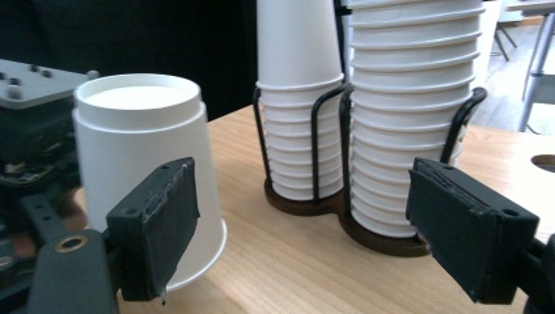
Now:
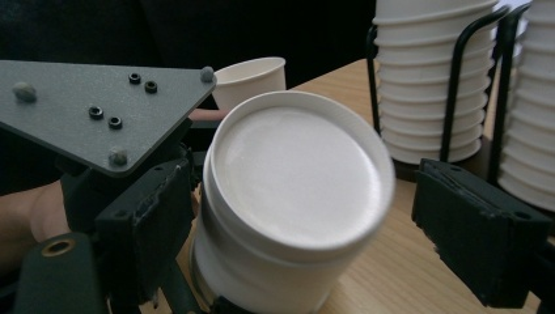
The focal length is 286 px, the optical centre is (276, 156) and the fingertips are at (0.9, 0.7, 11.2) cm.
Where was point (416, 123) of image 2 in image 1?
[293, 167]
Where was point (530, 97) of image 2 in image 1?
[361, 154]
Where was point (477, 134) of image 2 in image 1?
[338, 175]
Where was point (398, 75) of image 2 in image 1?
[277, 129]
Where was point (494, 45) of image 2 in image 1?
[338, 112]
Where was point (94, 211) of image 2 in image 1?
out of view
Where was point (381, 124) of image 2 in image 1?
[270, 167]
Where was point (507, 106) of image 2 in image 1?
[349, 157]
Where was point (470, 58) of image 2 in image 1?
[325, 119]
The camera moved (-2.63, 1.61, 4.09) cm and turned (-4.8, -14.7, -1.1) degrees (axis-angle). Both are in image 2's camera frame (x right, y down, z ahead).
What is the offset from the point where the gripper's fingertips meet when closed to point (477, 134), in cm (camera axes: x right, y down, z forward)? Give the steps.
Match in image 1: (338, 175)
Lens distortion: small
Corrected for the turn = (338, 175) rotated by (4.8, 14.7, 1.1) degrees = (421, 154)
Disparity in x = 421 - 477 = -56 px
Pixels from centre = 421 - 276 = 145 px
Depth = (focal length * move right - pixels from centre * move ahead) / disparity = (286 * (-2.63) - 145 * 4.09) / (-56) = (-752.18 - 593.05) / (-56) = -1345.23 / (-56) = 24.0 cm
Right of the camera = (x - centre x) * depth / focal length = (477 - 276) * 24.0 / 286 = 16.9 cm
Down from the camera = (y - centre y) * depth / focal length = (134 - 156) * 24.0 / 286 = -1.8 cm
From the fingertips = (right, down, depth) - fingertips = (16.9, -1.8, 24.0) - (0.9, 0.7, 11.2) = (16.0, -2.5, 12.8) cm
Is that point where the fingertips would close? no
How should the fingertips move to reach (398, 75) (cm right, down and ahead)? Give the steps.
Match in image 1: (277, 129)
Lens distortion: small
Corrected for the turn = (277, 129) rotated by (4.8, 14.7, 1.1) degrees = (353, 104)
Disparity in x = 353 - 398 = -45 px
Pixels from centre = 353 - 276 = 77 px
Depth = (focal length * move right - pixels from centre * move ahead) / disparity = (286 * (-2.63) - 77 * 4.09) / (-45) = (-752.18 - 314.93) / (-45) = -1067.11 / (-45) = 23.7 cm
Right of the camera = (x - centre x) * depth / focal length = (398 - 276) * 23.7 / 286 = 10.1 cm
Down from the camera = (y - centre y) * depth / focal length = (75 - 156) * 23.7 / 286 = -6.7 cm
From the fingertips = (right, down, depth) - fingertips = (10.1, -6.7, 23.7) - (0.9, 0.7, 11.2) = (9.2, -7.4, 12.5) cm
Is that point where the fingertips would close? no
